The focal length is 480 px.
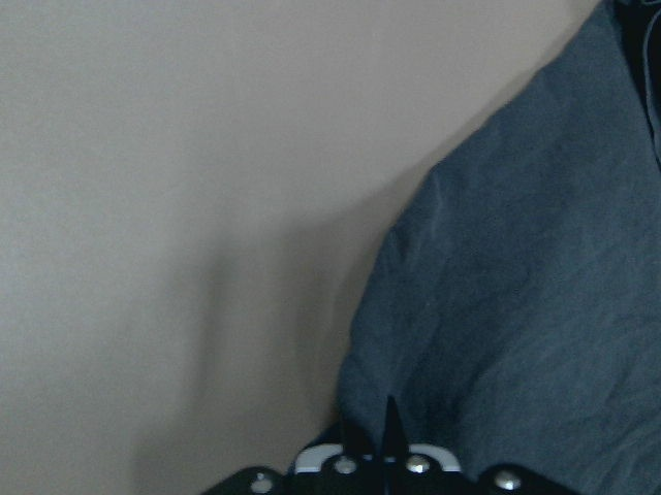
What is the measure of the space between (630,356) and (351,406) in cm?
14.5

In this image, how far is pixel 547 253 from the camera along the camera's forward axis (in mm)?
202

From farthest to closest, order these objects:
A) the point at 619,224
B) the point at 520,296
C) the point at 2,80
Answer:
the point at 619,224 > the point at 520,296 > the point at 2,80

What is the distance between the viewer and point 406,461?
0.118 metres

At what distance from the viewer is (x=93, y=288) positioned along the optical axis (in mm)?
125

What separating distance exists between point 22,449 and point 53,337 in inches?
1.08

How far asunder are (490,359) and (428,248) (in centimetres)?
4.9

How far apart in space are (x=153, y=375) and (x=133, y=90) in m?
0.078

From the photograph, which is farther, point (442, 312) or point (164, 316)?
point (442, 312)

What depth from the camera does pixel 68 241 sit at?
0.121 m

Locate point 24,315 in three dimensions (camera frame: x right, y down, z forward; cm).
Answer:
(-7.5, 1.6, 11.7)

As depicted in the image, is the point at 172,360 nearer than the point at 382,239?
Yes

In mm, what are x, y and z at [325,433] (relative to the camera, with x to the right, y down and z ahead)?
(-2, 53, 139)

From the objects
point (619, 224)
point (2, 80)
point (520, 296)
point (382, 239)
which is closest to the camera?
point (2, 80)

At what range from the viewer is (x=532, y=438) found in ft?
0.612

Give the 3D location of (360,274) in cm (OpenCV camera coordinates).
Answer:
(1.0, 0.9, 16.3)

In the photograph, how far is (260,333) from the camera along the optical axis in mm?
146

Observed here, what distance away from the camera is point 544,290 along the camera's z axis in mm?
198

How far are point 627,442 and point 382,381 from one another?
0.397ft

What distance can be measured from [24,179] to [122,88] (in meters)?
0.035

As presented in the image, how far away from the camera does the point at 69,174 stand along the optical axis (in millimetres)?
122

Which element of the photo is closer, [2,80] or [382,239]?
[2,80]

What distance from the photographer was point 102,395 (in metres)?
0.126
